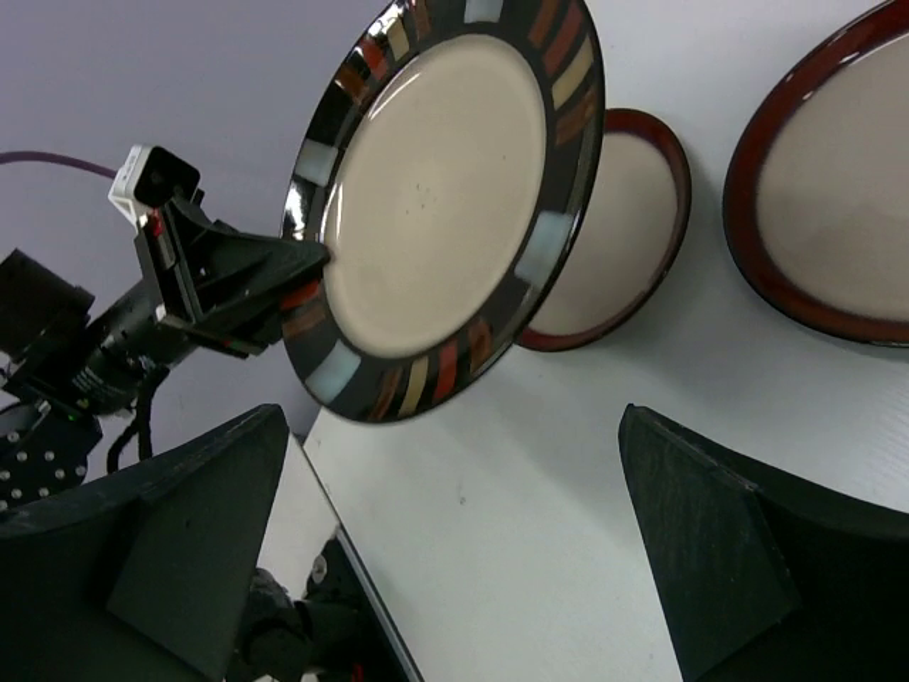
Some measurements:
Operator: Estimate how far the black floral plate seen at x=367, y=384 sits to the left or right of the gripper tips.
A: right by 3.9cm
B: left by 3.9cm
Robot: B
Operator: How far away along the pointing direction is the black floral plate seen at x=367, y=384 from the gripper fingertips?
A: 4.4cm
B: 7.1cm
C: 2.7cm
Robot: B
